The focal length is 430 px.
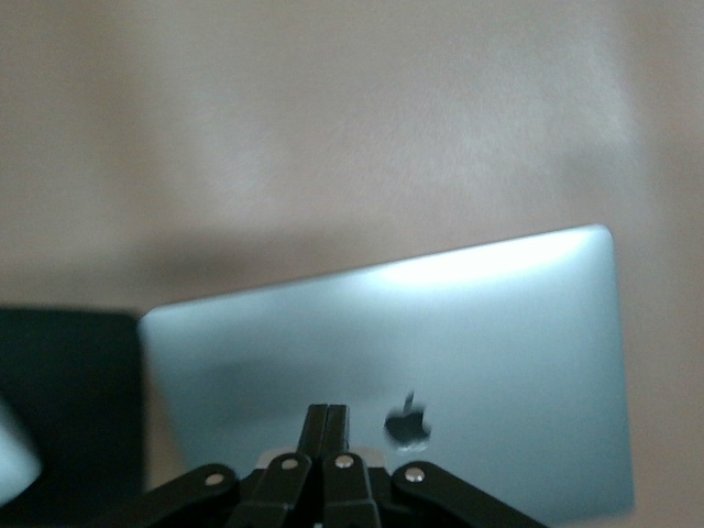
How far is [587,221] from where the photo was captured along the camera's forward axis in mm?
275

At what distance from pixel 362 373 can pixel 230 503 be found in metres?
0.178

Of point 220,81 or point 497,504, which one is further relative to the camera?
point 220,81

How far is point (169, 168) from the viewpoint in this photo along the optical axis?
26.0 centimetres

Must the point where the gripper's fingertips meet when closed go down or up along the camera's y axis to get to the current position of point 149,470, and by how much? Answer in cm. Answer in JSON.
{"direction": "down", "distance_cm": 7.6}

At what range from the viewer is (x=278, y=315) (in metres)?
0.271

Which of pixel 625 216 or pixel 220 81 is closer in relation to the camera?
pixel 220 81

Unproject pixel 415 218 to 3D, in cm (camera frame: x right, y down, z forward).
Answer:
(3.8, -3.2, 27.0)

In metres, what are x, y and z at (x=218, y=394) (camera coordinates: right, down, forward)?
(-0.089, 0.082, 0.277)

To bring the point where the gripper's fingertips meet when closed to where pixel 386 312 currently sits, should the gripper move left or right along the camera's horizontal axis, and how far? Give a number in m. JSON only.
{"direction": "right", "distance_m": 0.030}

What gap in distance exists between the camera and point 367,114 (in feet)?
0.852

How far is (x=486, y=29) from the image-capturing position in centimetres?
25.5

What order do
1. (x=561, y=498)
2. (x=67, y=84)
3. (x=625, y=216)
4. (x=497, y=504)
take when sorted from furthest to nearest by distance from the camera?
(x=561, y=498), (x=625, y=216), (x=67, y=84), (x=497, y=504)

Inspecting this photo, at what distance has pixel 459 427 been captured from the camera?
28.8 centimetres

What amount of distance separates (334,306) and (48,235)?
18.3cm

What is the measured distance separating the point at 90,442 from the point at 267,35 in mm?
287

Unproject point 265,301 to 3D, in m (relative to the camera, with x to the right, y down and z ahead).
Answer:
(-0.057, 0.021, 0.269)

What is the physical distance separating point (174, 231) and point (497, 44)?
0.229m

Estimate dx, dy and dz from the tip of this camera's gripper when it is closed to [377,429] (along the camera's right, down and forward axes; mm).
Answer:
(25, 46, 121)

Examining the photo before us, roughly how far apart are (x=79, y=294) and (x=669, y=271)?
1.265 ft

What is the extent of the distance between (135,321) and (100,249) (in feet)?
0.166

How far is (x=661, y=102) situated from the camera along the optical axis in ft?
0.870

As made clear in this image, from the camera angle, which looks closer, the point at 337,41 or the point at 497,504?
the point at 497,504

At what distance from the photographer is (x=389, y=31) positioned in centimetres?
25.3

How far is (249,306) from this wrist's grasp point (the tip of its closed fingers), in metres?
0.125

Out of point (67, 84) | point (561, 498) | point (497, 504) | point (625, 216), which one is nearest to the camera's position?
point (497, 504)

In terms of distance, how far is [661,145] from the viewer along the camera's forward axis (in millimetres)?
269
